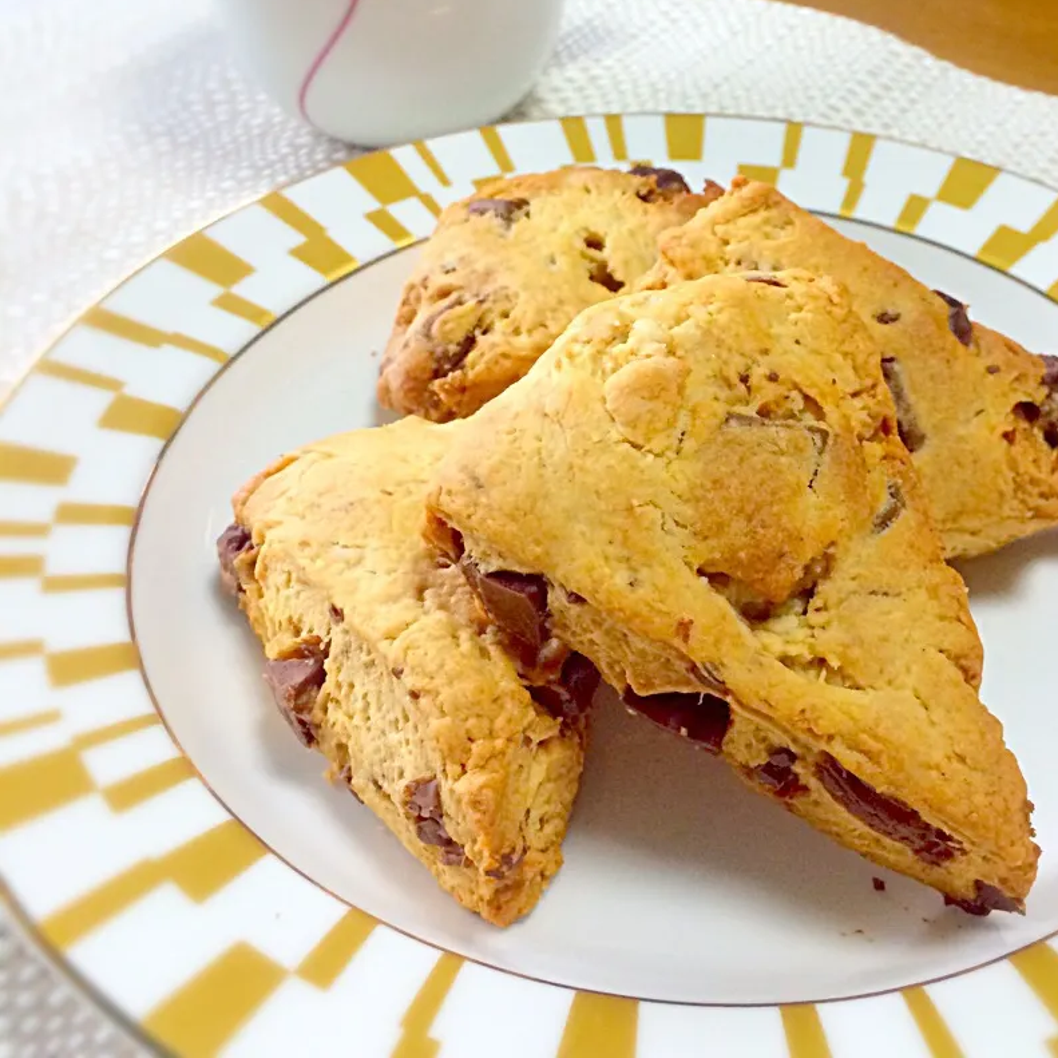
Find the depth of the triangular scone at <747, 563>. Give it in millimetres.
Answer: Around 240 millimetres
